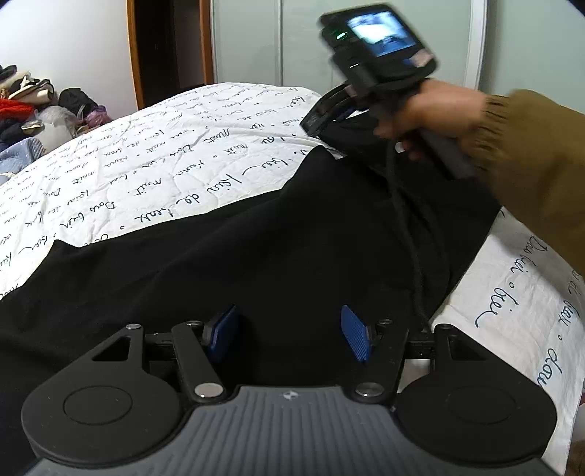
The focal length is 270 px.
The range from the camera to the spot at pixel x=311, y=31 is 75.5 centimeters.
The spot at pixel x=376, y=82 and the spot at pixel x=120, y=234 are 26.2 centimeters apart.
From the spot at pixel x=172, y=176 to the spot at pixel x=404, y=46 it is 28.6 centimeters.
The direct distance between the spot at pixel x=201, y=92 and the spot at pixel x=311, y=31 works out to 47.8 centimeters.
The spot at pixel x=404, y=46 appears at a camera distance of 16.4 centimeters.
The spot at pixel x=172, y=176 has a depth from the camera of 30.9 centimeters.
